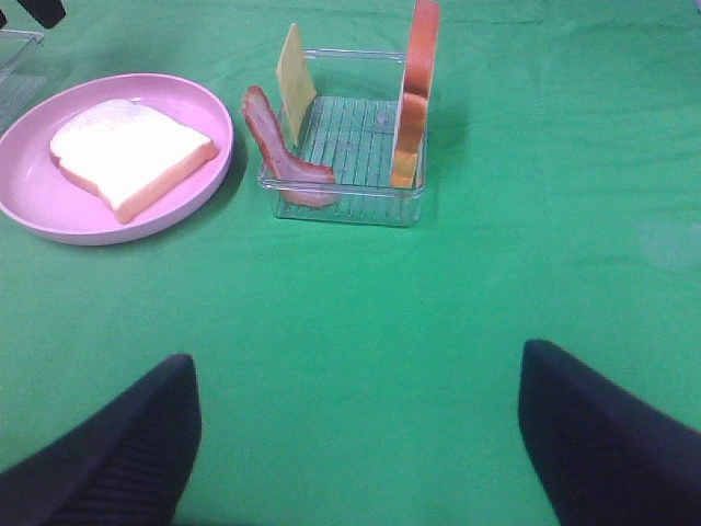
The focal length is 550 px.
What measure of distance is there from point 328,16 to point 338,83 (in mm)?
129

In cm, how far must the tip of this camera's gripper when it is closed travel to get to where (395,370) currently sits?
26.1

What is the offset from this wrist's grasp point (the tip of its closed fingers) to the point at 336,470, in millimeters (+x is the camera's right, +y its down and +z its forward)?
(-9, 106, 213)

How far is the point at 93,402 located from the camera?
364mm

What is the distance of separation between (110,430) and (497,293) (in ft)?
1.173

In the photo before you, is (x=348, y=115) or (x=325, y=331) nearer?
(x=325, y=331)

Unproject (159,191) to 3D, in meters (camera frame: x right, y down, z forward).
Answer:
(-0.163, -0.045, 0.470)

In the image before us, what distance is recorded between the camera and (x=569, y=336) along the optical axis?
38.7 centimetres

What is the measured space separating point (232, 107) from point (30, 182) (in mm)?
194

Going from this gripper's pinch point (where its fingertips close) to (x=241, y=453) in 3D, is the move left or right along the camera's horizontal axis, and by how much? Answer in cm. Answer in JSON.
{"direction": "left", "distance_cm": 6.8}

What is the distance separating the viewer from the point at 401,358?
0.379 metres

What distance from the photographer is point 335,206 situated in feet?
1.503

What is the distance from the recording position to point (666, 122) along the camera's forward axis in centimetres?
53.1

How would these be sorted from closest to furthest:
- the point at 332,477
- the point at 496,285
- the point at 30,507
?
1. the point at 30,507
2. the point at 332,477
3. the point at 496,285

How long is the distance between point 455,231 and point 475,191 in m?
0.052

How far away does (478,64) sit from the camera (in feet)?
1.949

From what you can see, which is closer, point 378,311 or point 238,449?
point 238,449

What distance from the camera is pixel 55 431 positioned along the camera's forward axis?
353 millimetres

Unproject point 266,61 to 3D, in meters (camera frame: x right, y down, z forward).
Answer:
(-0.092, -0.199, 0.602)

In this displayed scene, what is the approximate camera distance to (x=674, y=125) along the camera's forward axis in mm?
527

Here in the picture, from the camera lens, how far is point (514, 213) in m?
0.461

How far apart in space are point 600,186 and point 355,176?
8.39 inches

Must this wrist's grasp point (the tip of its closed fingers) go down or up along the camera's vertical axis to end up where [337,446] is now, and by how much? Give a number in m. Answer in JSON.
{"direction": "down", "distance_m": 0.095}

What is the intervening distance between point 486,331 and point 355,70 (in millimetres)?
332

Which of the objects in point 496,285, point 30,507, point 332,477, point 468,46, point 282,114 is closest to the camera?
point 30,507

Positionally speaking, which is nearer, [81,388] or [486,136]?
[81,388]

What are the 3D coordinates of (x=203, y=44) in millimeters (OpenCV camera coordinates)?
(-167, -225, 624)
